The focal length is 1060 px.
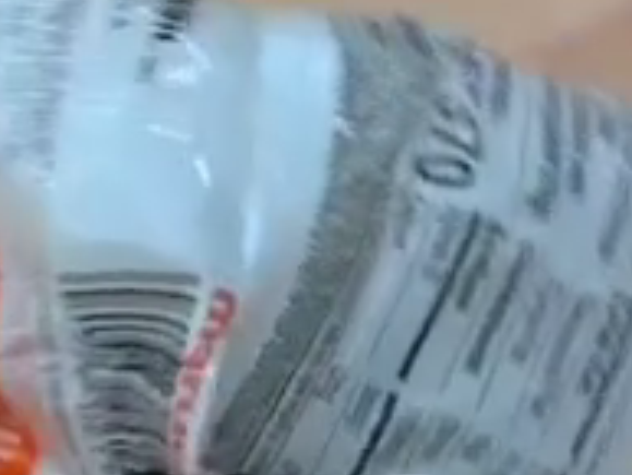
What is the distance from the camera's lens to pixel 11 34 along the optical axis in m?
0.113

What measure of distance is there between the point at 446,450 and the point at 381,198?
0.029 meters

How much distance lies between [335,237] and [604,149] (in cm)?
3.2

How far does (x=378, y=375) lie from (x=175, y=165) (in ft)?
0.101

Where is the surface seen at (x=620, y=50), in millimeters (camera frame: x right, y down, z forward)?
(46, -29, 183)

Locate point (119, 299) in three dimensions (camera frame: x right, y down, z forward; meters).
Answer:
(-0.020, 0.006, 0.108)

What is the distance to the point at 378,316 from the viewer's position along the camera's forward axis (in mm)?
115

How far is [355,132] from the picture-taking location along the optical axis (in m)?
0.115

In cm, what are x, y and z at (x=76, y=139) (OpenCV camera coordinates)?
(-2.5, -1.0, 11.1)

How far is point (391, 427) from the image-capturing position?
116 mm

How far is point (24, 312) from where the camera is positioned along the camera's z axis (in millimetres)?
110

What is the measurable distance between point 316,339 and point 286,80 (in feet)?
0.089

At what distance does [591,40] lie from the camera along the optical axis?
7.23 inches

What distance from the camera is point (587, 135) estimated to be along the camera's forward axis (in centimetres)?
12.4

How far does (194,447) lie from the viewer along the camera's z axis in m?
0.105

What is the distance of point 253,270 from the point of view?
0.363 feet
